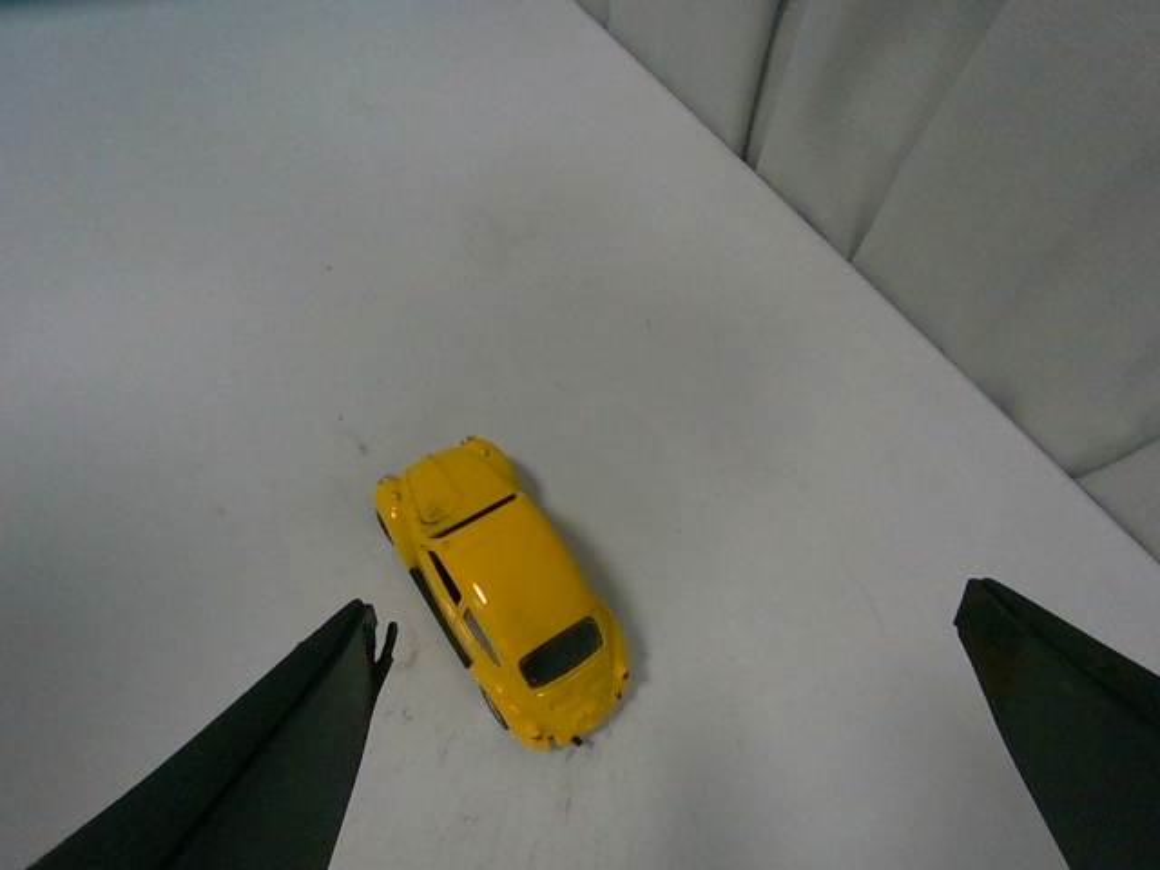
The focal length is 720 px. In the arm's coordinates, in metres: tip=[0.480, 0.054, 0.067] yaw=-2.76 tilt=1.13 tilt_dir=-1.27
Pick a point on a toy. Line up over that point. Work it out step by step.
Toy: pixel (517, 611)
Spot straight below the gripper: (523, 782)
Gap right in the image ≈ -0.008 m
Gap up in the image ≈ 0.039 m
Image right, in the arm's axes = (cos(yaw), sin(yaw)) = (cos(-2.76), sin(-2.76)) = (-0.928, -0.372)
Image up, in the arm's axes = (-sin(yaw), cos(yaw)) = (0.372, -0.928)
Move = gap right × image right + gap up × image up = -0.008 × (-0.928, -0.372) + 0.039 × (0.372, -0.928) = (0.022, -0.033) m
New position = tip + move = (0.480, 0.054) + (0.022, -0.033) = (0.502, 0.021) m
Length of the move = √(0.022² + (-0.033)²) = 0.040 m
Lined up before the move (within 0.02 m)? 0.040 ≥ 0.02, so no
